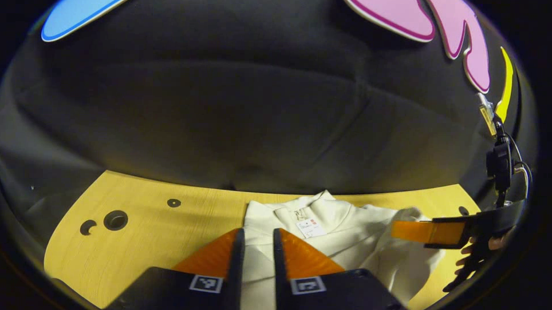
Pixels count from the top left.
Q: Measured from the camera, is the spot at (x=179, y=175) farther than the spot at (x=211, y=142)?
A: Yes.
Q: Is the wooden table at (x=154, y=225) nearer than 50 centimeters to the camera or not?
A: Yes.
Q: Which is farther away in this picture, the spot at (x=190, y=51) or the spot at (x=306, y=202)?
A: Farther: the spot at (x=306, y=202)
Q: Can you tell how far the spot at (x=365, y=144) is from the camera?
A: Looks like 22.1 centimeters.
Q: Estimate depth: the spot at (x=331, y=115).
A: About 18.4 centimeters from the camera.
